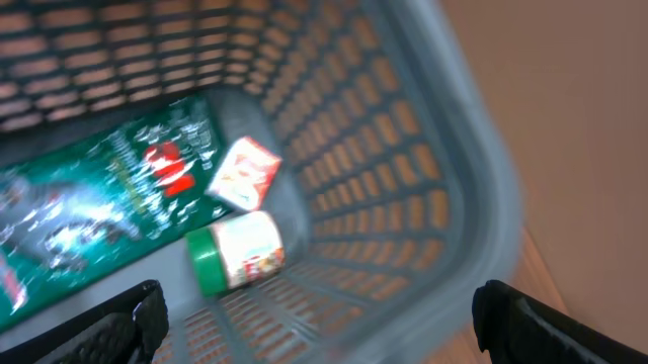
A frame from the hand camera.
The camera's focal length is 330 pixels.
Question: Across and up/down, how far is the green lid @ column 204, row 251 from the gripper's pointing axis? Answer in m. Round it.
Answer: 0.11 meters left; 0.12 meters down.

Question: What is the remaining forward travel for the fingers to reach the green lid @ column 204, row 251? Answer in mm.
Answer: Approximately 173 millimeters.

